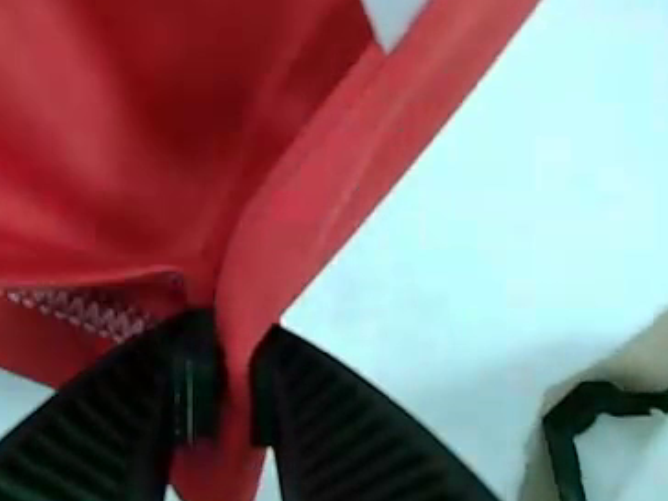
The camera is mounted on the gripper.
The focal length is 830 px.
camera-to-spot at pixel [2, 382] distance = 15.3cm
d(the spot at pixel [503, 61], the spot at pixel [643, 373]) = 10.0cm
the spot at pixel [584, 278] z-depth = 18.0cm
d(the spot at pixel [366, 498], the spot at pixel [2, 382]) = 8.8cm
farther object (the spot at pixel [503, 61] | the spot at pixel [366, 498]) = The spot at pixel [503, 61]
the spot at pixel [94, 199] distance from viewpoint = 13.3cm
